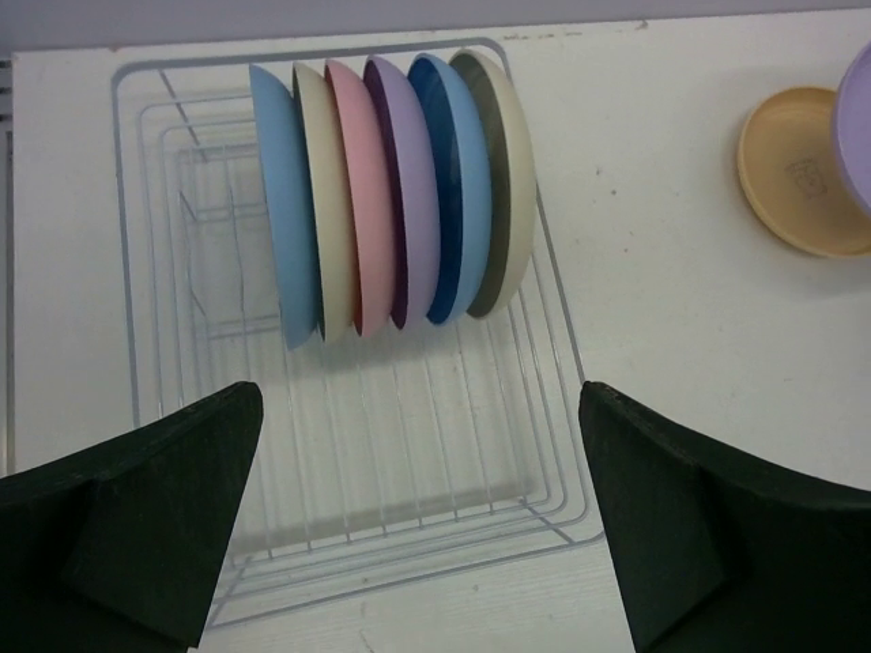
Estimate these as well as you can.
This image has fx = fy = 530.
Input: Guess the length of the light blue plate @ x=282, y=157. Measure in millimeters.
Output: About 165 millimeters
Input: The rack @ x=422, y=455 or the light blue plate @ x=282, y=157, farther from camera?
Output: The rack
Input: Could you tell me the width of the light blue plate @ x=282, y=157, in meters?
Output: About 0.024 meters
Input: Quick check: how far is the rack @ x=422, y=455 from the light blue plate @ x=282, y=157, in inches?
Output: About 10.7 inches
